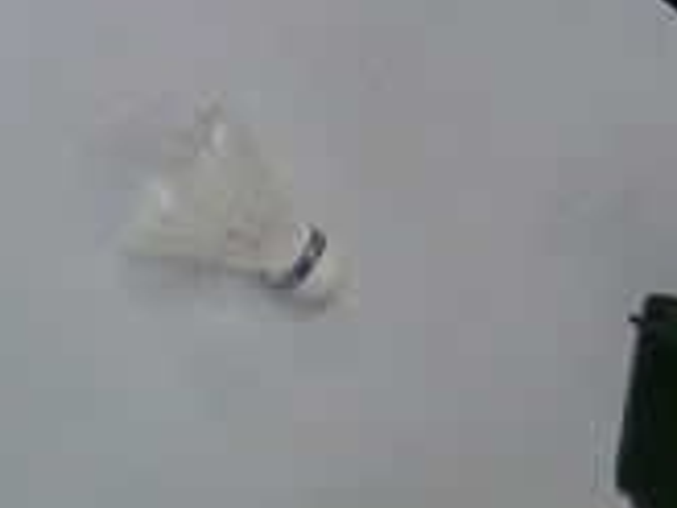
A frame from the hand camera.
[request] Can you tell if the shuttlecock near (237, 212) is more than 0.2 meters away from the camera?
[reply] yep
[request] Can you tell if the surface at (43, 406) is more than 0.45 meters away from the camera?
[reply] nope
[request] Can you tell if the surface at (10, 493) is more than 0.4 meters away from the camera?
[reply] nope
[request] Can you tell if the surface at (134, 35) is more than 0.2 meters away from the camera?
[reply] yep
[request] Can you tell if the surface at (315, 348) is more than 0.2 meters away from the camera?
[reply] yep
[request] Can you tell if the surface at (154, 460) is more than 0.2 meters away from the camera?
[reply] yep
